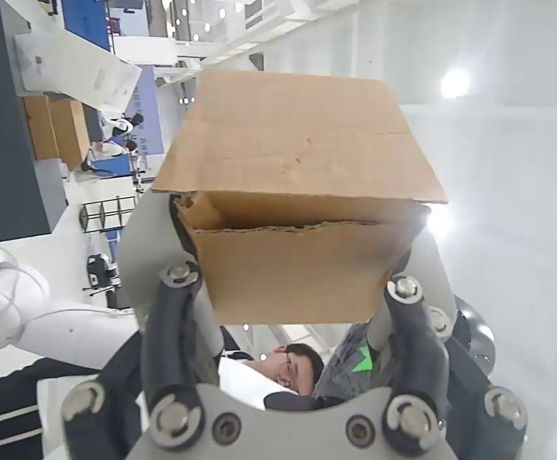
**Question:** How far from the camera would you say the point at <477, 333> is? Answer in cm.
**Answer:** 34.5 centimeters

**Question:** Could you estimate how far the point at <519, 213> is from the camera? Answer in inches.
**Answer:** 218.0 inches

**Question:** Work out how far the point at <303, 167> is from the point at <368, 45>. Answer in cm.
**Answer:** 789.9 centimeters

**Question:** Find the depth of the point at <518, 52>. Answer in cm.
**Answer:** 453.1 centimeters

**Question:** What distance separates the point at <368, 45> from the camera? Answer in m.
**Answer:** 6.571 meters

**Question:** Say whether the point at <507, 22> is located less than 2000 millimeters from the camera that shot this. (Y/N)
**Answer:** N

